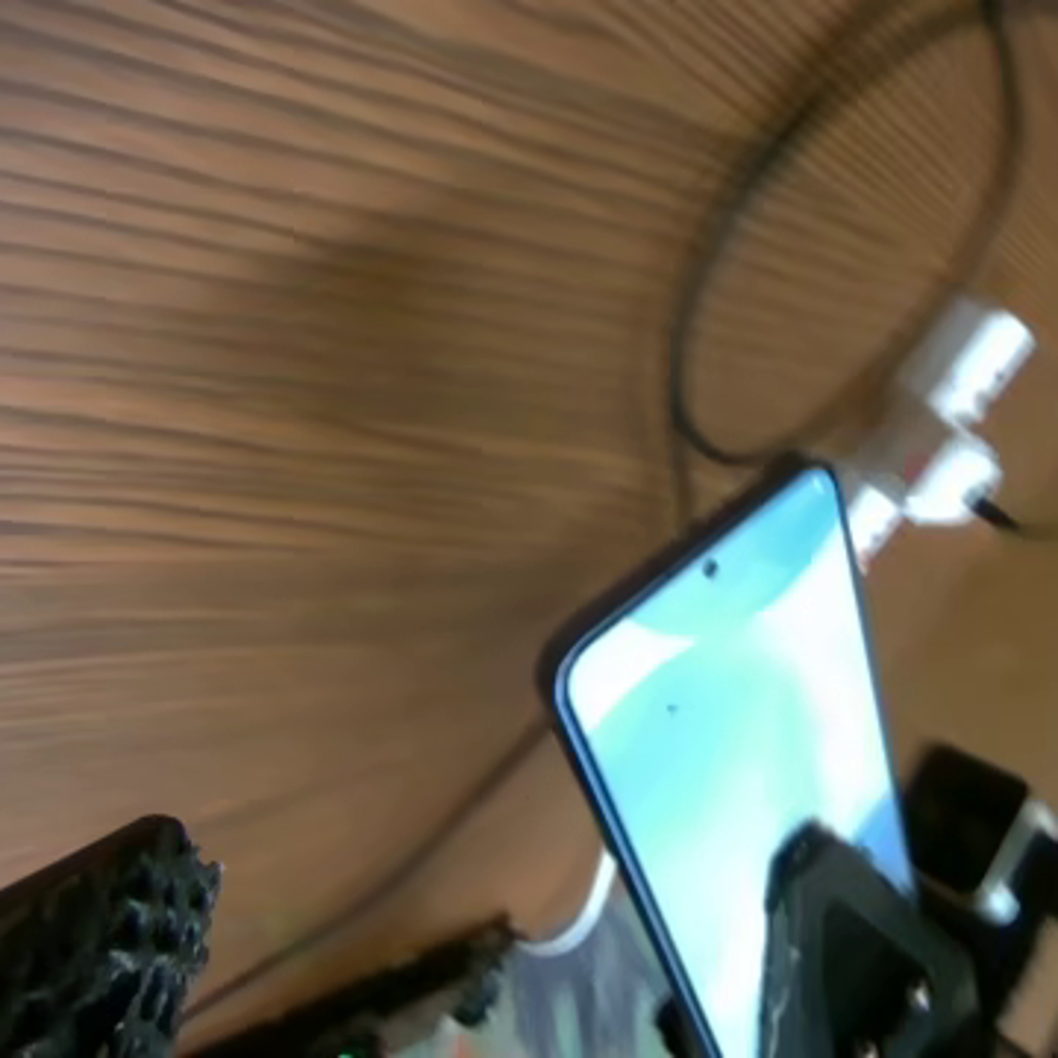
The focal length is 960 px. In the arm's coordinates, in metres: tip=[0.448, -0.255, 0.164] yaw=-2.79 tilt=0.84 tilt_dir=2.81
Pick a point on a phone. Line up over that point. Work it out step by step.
Phone: pixel (706, 677)
Spot straight below the gripper: (50, 132)
Offset right in the picture ≈ 0.040 m
Offset up in the picture ≈ -0.064 m
Picture right, in the arm's axes = (cos(yaw), sin(yaw)) = (cos(-2.79), sin(-2.79)) = (-0.939, -0.344)
Picture up, in the arm's axes = (-sin(yaw), cos(yaw)) = (0.344, -0.939)
Move = offset right × picture right + offset up × picture up = 0.040 × (-0.939, -0.344) + (-0.064) × (0.344, -0.939) = (-0.060, 0.046) m
New position = tip + move = (0.448, -0.255) + (-0.060, 0.046) = (0.388, -0.209) m
Distance to move = √((-0.060)² + 0.046²) = 0.076 m
Lined up to begin with (within 0.02 m)? 0.076 ≥ 0.02, so no
